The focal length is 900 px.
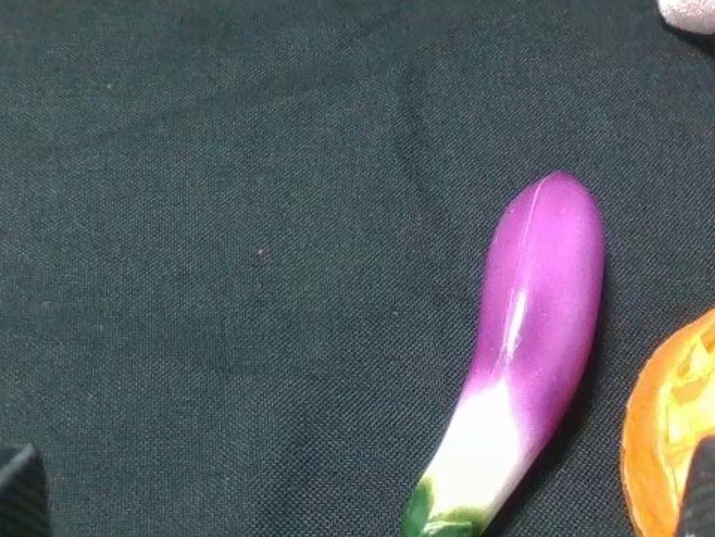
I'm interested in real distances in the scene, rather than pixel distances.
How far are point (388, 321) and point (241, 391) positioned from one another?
0.072 m

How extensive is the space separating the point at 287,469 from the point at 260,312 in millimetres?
73

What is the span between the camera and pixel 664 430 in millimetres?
344

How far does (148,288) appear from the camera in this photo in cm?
40.2

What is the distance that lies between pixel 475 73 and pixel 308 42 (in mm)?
91

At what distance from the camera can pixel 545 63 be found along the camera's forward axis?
490mm

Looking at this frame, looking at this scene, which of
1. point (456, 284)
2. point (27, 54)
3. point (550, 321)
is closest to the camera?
point (550, 321)

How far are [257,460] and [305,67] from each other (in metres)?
0.219

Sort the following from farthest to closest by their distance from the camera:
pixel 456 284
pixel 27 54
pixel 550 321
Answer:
pixel 27 54, pixel 456 284, pixel 550 321

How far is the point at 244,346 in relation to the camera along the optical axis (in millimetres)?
389

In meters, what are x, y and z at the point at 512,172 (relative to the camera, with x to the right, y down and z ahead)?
(0.076, -0.047, 0.449)

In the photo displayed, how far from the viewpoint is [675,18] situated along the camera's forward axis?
0.498 metres

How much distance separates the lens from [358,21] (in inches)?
19.69

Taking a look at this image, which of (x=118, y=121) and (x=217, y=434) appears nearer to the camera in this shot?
(x=217, y=434)

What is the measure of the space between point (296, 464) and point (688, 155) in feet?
0.832

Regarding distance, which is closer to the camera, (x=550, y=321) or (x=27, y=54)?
(x=550, y=321)

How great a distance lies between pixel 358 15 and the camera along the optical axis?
50.3 cm

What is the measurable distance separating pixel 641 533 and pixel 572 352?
0.251 meters

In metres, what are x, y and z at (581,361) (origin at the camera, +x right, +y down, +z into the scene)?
(0.089, 0.037, 0.362)

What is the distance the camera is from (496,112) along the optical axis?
0.470 m

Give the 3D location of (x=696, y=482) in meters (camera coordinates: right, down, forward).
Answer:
(0.040, 0.026, 0.110)

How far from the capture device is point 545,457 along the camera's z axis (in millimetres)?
370

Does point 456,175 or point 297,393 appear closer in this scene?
point 297,393
